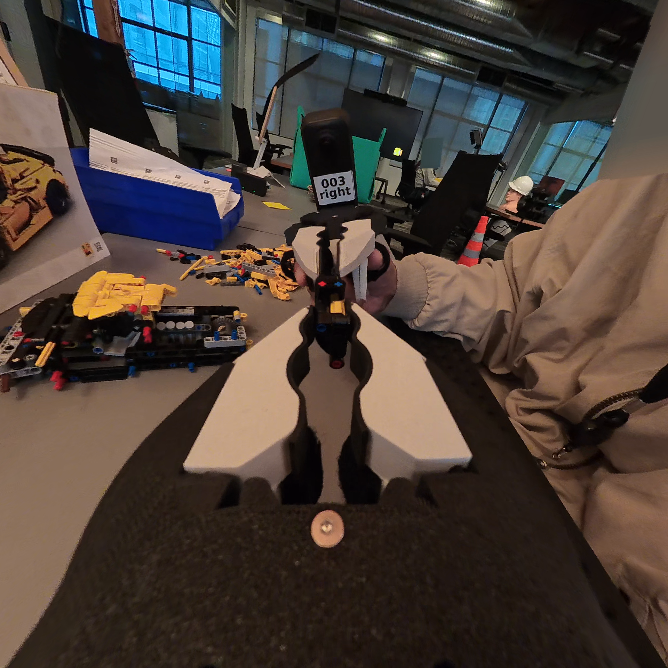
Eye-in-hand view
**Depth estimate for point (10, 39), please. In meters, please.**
3.188 m.

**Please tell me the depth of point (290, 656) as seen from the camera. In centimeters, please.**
3.7 cm.

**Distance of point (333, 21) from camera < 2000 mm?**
No.

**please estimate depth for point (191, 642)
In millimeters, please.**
38 mm.

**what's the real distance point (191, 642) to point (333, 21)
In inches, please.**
286.6 in.

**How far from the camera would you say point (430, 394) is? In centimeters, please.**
8.3 cm.

